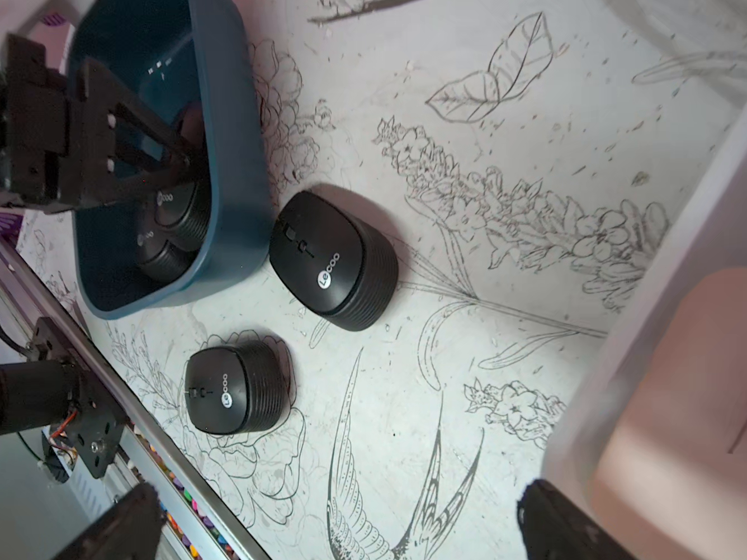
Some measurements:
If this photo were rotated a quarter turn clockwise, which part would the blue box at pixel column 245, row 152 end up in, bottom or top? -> top
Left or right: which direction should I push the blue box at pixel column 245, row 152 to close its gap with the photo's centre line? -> right
